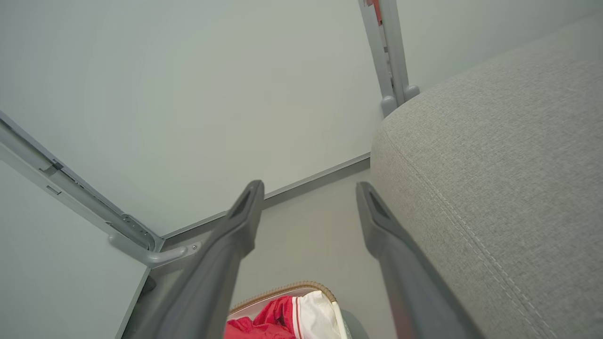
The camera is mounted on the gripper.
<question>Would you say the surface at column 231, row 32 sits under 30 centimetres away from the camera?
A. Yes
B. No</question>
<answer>B.</answer>
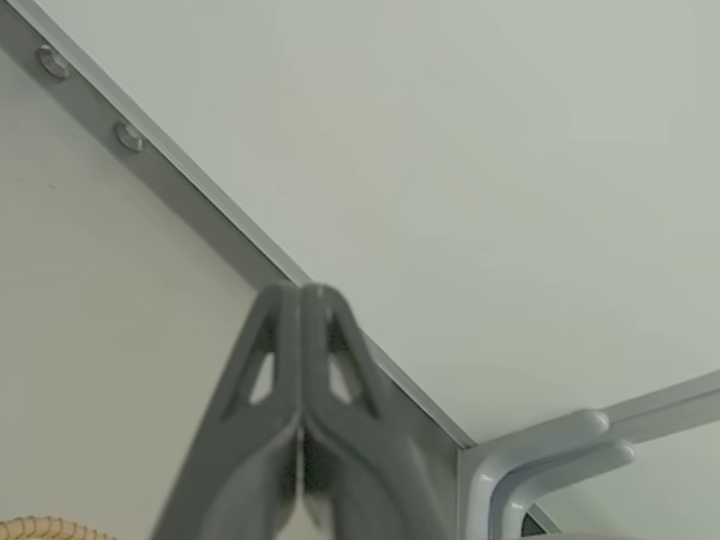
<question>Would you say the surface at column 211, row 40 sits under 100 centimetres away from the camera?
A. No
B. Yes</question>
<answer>B.</answer>
